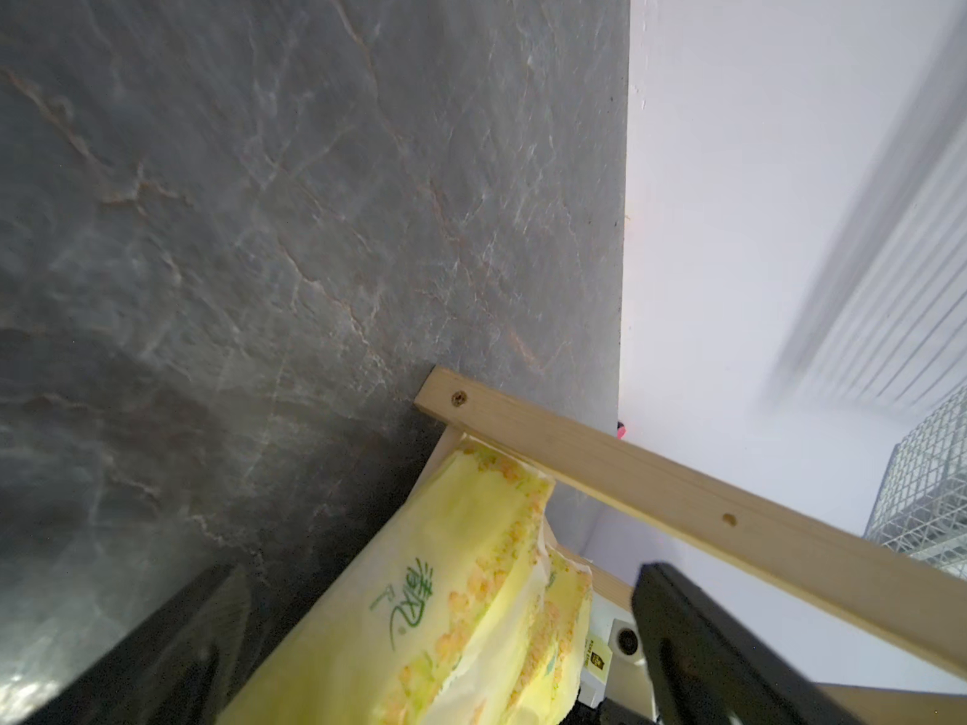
> does the green pack at (411,613) fall within 6.9cm of gripper tips
yep
